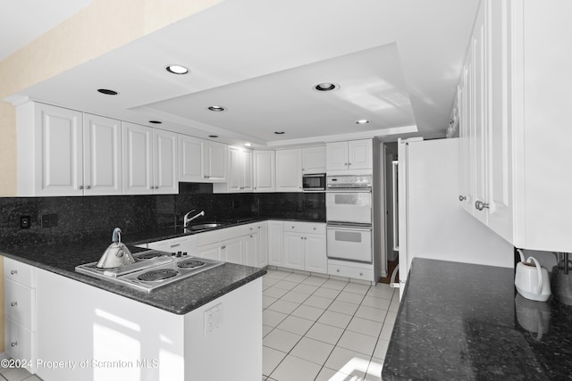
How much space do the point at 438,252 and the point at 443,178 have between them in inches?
21.6

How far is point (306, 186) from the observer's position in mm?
4844

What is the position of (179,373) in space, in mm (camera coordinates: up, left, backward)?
(-874, 510, -1319)

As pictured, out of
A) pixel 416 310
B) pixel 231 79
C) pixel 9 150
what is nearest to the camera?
pixel 416 310

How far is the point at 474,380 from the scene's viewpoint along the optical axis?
2.66 ft

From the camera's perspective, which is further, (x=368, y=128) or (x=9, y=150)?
(x=368, y=128)

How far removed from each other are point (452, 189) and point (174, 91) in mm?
2155

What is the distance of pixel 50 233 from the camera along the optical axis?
264 cm

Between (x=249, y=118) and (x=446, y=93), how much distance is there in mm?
2030

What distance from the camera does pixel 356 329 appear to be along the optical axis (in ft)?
9.20

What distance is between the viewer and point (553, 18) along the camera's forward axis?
2.03 ft

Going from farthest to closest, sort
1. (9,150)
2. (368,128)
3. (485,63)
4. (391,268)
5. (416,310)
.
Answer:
(391,268)
(368,128)
(9,150)
(416,310)
(485,63)

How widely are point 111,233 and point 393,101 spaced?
11.0ft

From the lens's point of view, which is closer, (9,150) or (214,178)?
(9,150)

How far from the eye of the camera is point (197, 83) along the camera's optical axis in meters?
1.92

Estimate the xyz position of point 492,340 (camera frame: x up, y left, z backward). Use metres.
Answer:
(-0.55, -0.76, -1.02)

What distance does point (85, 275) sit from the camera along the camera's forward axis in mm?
1703

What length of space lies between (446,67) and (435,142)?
577 mm

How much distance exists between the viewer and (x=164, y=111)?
118 inches

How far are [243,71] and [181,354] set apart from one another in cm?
159

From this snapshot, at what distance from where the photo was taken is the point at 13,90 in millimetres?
2139

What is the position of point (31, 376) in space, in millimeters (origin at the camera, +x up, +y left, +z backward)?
(-1419, 1931, -2100)

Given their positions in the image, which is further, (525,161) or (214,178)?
(214,178)
